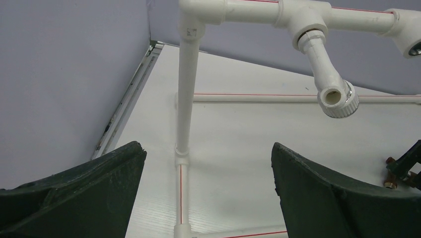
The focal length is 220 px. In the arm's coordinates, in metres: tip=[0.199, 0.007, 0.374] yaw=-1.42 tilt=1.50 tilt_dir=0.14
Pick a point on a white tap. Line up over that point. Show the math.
White tap: pixel (330, 74)
Where the gripper would land: (190, 226)
Offset right in the image: about 0.111 m
Offset up in the image: about 0.076 m
Image right, in the arm's axes = (cos(yaw), sin(yaw)) = (cos(-1.42), sin(-1.42)) = (0.150, -0.989)
Image up, in the arm's axes = (-sin(yaw), cos(yaw)) = (0.989, 0.150)
Move = offset right * image right + offset up * image up = 0.111 * (0.150, -0.989) + 0.076 * (0.989, 0.150) = (0.092, -0.098) m
New position = tip + move = (0.199, 0.007) + (0.092, -0.098) = (0.291, -0.091) m
Length of the move = sqrt(0.092^2 + (-0.098)^2) = 0.134 m
Lined up before the move (within 0.02 m)? 0.134 >= 0.02, so no
